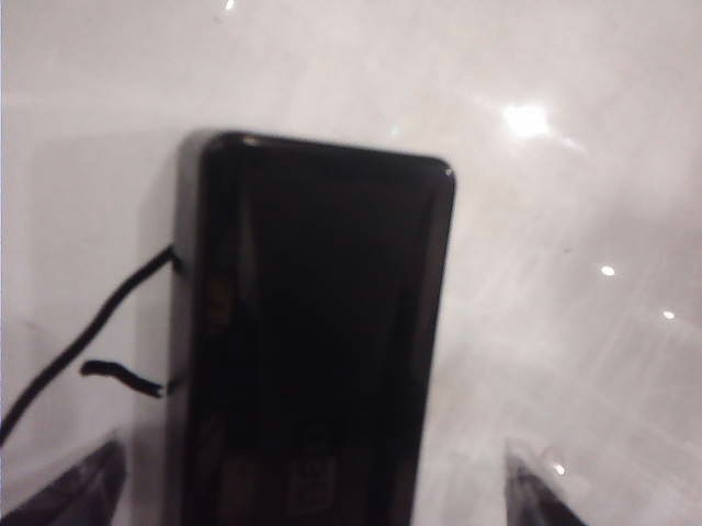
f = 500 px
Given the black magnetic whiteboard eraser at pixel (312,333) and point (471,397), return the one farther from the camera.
Point (471,397)

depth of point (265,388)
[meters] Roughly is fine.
~0.10 m

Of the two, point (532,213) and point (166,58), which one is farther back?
Point (532,213)

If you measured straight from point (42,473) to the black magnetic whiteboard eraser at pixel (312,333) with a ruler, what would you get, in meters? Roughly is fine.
~0.07 m

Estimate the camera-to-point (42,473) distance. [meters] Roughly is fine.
~0.11 m

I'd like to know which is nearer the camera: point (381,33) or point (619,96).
Point (381,33)

